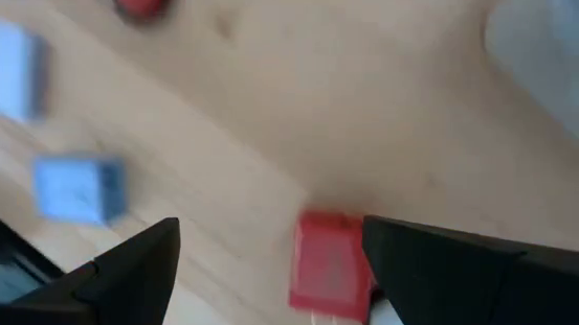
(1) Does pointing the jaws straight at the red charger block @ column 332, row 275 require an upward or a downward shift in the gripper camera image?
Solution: down
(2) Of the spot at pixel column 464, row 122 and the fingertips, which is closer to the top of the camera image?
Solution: the spot at pixel column 464, row 122
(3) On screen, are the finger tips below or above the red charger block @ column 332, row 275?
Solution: above
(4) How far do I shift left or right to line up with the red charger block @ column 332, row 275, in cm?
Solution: 3.9 centimetres right
